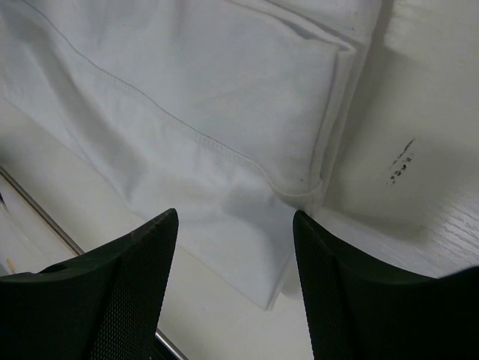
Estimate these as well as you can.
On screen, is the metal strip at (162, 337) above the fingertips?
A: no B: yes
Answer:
A: no
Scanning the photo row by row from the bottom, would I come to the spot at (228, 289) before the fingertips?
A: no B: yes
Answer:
B: yes
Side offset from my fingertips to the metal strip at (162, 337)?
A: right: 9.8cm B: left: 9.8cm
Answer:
B: left: 9.8cm
